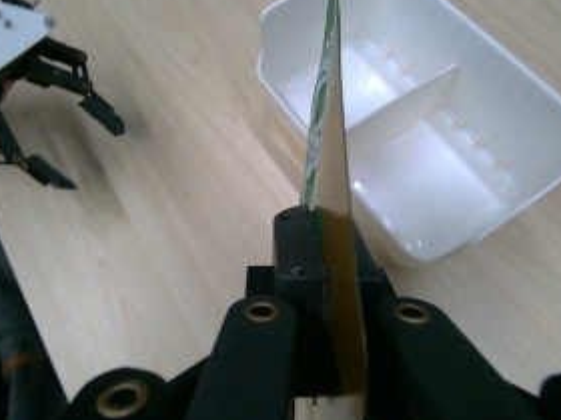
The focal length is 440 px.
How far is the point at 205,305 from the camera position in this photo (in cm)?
34.9

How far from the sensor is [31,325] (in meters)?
0.417

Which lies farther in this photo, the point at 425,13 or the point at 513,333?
the point at 425,13

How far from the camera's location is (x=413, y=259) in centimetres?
31.5

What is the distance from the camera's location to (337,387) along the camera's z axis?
76 mm

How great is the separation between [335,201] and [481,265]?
12.31 inches

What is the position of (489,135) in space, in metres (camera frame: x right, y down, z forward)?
(0.175, -0.063, 0.368)

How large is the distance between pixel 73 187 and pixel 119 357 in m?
0.140

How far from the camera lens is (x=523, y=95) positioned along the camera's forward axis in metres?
0.321

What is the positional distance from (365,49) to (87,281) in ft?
1.109

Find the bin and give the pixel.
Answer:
[443, 247]

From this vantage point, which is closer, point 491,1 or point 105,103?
point 105,103

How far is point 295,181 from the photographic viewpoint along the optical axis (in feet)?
1.270

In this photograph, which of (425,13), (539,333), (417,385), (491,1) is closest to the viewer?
(417,385)

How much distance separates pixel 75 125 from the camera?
0.419 m

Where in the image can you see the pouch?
(329, 149)

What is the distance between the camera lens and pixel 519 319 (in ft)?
1.108

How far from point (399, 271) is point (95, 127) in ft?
1.024

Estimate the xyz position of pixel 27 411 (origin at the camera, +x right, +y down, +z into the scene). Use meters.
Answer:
(-0.231, 0.184, 0.387)
